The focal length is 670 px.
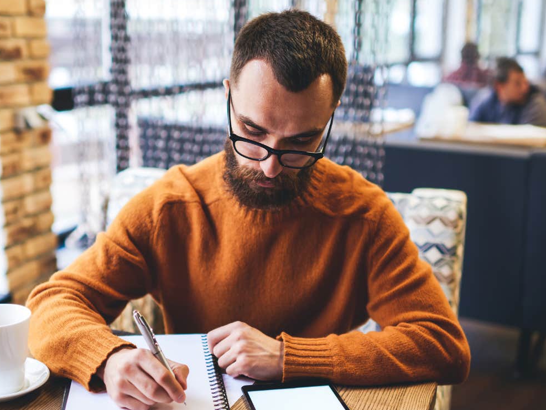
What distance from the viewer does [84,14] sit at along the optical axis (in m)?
2.66

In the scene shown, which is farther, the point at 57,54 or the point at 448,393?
the point at 57,54

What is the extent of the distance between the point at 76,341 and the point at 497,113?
4024mm

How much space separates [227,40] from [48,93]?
33.1 inches

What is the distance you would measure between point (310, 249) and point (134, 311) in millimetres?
433

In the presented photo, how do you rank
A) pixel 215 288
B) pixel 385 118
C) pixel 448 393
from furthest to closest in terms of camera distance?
pixel 385 118 > pixel 448 393 > pixel 215 288

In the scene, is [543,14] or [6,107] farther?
[543,14]

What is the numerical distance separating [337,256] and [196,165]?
345mm

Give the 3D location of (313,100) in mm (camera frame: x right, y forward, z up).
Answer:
(70, 1147, 179)

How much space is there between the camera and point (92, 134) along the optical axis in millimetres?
2822

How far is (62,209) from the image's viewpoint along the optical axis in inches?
131

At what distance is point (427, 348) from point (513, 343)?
224cm

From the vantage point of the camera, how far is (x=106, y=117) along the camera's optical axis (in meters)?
2.91

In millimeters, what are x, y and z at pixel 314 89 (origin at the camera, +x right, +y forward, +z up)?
(71, 1144, 197)

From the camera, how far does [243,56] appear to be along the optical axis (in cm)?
118

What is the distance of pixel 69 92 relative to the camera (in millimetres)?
2859

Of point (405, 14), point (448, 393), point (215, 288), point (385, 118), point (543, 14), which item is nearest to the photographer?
point (215, 288)

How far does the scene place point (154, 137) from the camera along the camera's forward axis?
3.23 metres

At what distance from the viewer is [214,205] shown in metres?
1.31

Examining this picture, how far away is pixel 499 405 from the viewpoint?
102 inches

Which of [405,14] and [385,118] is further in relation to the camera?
[405,14]

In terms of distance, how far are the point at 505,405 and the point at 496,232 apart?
71 centimetres

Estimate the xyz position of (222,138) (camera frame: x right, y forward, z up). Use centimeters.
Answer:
(-24, 309, 31)
